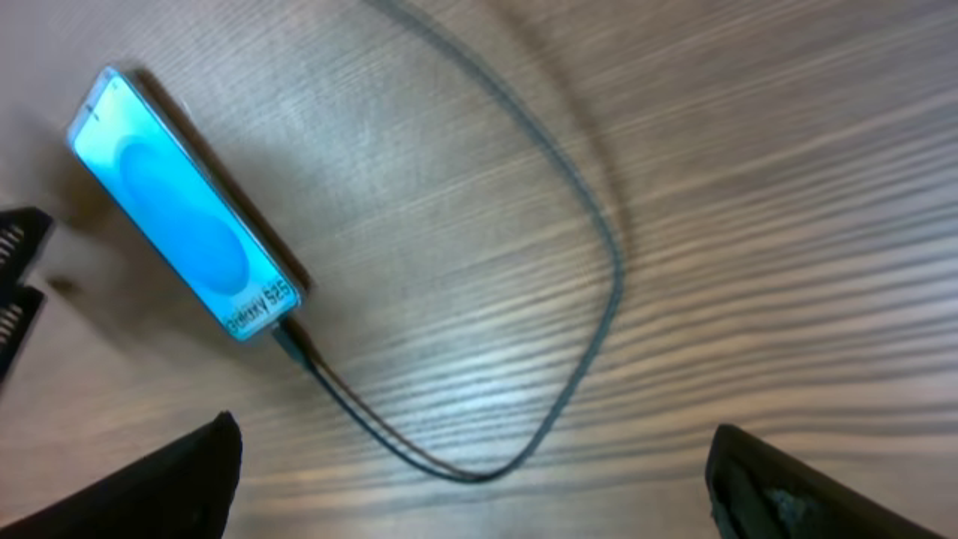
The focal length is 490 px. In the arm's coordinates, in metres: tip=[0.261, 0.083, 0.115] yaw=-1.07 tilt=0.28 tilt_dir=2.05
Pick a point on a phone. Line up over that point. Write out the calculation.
Phone: pixel (124, 141)
Where the gripper would land: (559, 230)
Gap right in the image ≈ -0.224 m
Gap up in the image ≈ 0.029 m
Image right, in the arm's axes = (cos(yaw), sin(yaw)) = (cos(-1.07), sin(-1.07)) = (0.480, -0.877)
Image up, in the arm's axes = (-sin(yaw), cos(yaw)) = (0.877, 0.480)
Move = gap right × image right + gap up × image up = -0.224 × (0.480, -0.877) + 0.029 × (0.877, 0.480) = (-0.082, 0.210) m
Target = tip + move = (0.261, 0.083) + (-0.082, 0.210) = (0.179, 0.293) m
Distance to move = √((-0.082)² + 0.210²) = 0.225 m
Lined up before moving (within 0.02 m)? 0.225 ≥ 0.02, so no
